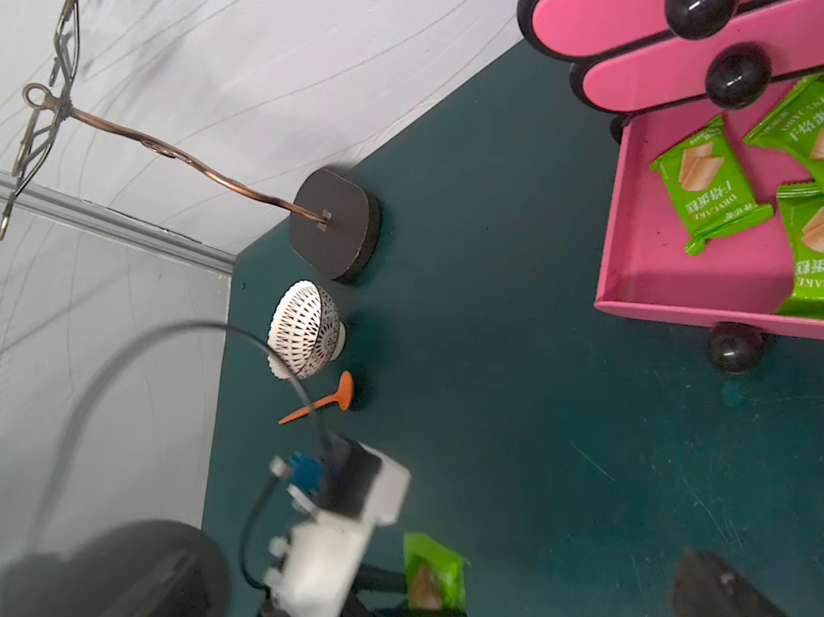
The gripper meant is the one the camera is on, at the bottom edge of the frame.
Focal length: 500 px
> Is the black ball knob still farther away than 0.089m along the line the tool tip is pointing?
Yes.
> The black ball knob, left of the hand or right of it?
Right.
> Forward gap along the approach axis between gripper tips and the pulled-out bottom drawer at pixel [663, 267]?
0.267m.
> What lateral offset separates the pulled-out bottom drawer from the gripper's fingertips?
0.166m to the right.
